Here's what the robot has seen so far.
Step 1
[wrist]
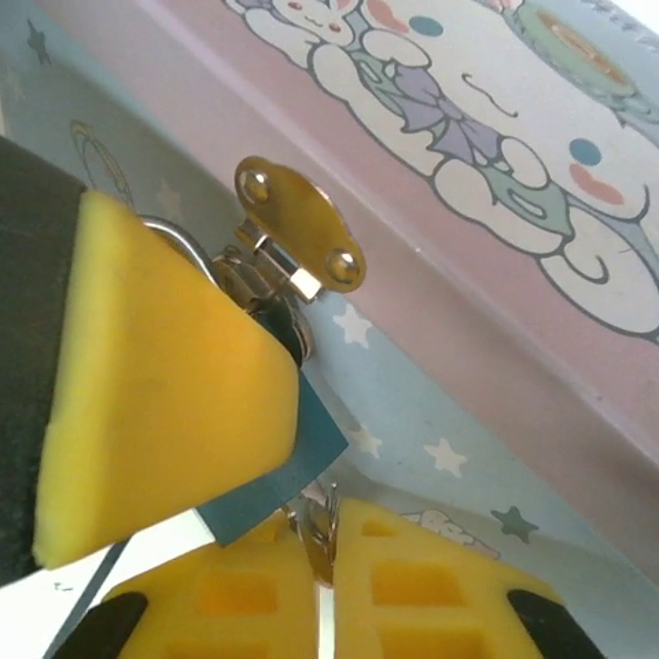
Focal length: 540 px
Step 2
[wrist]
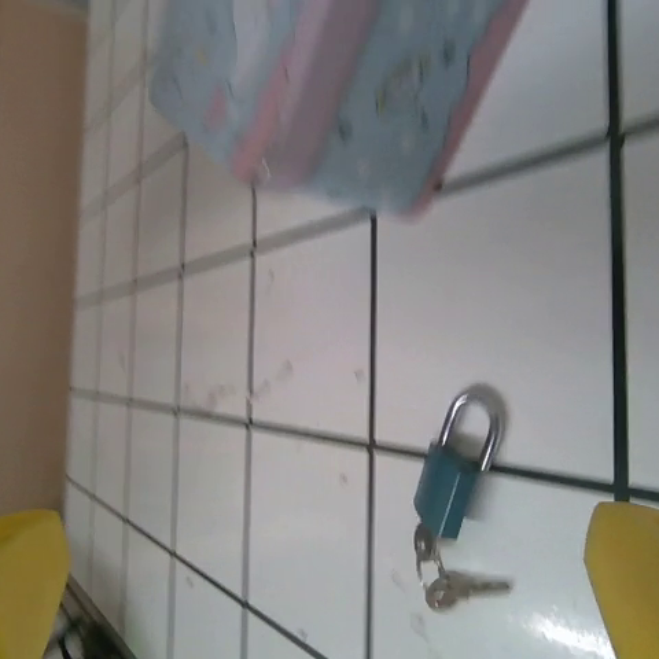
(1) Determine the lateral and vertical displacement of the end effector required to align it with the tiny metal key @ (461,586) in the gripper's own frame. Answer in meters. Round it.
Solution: 0.05 meters right, then 0.09 meters down.
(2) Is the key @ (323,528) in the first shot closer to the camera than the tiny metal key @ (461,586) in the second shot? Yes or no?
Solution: Yes.
